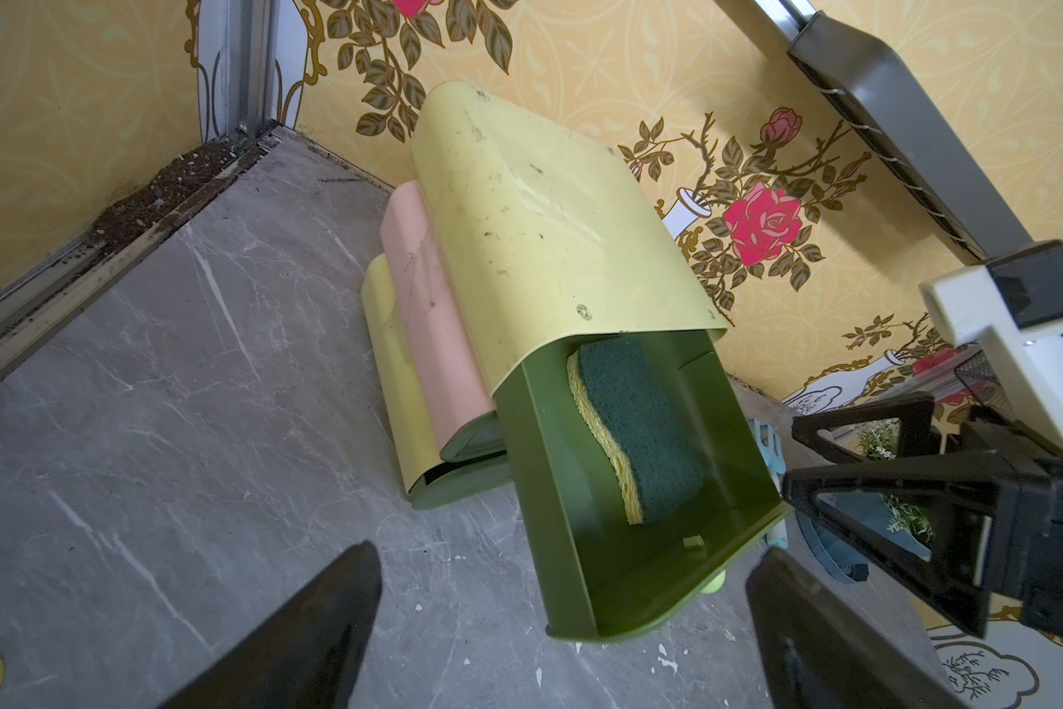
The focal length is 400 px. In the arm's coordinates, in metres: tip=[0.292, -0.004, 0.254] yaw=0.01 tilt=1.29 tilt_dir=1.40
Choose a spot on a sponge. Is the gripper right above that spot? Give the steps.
Sponge: at (628, 415)
Spot straight below the gripper: (344, 682)
Gap right in the image: about 0.098 m
Gap up in the image: about 0.119 m
Image right, in the arm's axes = (cos(yaw), sin(yaw)) = (cos(0.01), sin(0.01)) = (1.000, 0.010)
Image up, in the arm's axes = (-sin(yaw), cos(yaw)) = (-0.010, 1.000)
Move = gap right * image right + gap up * image up = 0.098 * (1.000, 0.010) + 0.119 * (-0.010, 1.000) = (0.097, 0.120) m
New position = tip + move = (0.292, -0.004) + (0.097, 0.120) = (0.389, 0.116) m
Length of the move = sqrt(0.097^2 + 0.120^2) = 0.154 m
Lined up (within 0.02 m)? 0.154 >= 0.02, so no
